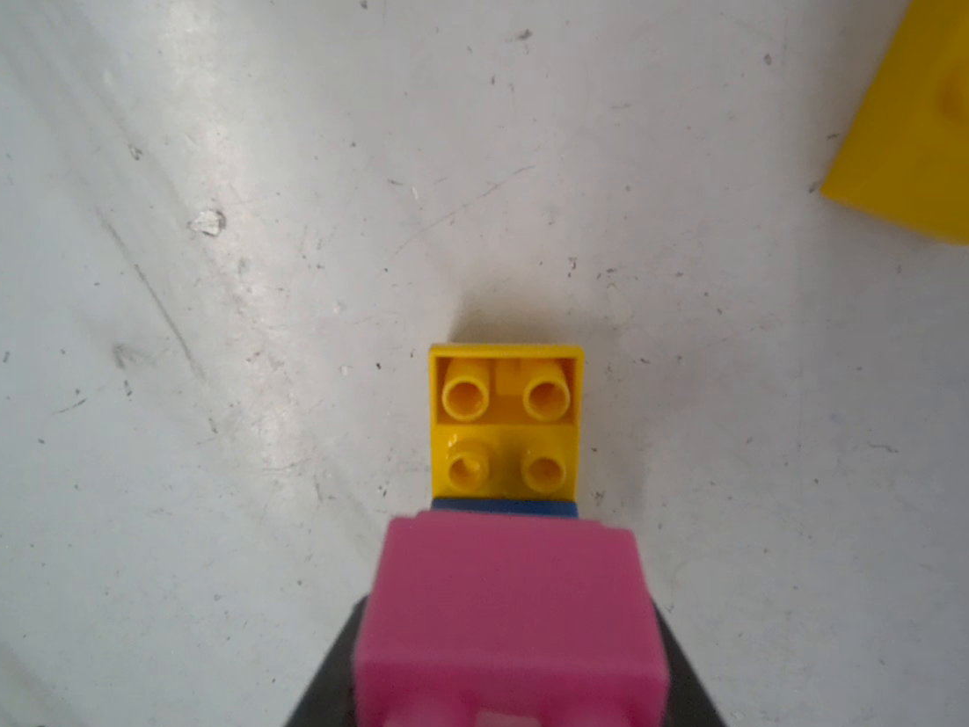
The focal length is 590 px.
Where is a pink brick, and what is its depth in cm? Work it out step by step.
Position in the image: (507, 634)
Opposite edges: (354, 663), (666, 663)
Size in pixels = 666 - 354 = 312 px
Physical size: about 3.4 cm
Depth = focal length * physical size / size in pixels = 590 * 3.4 / 312 = 6.4 cm
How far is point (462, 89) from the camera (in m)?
0.12
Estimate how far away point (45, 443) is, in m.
0.14
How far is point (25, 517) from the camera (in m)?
0.15
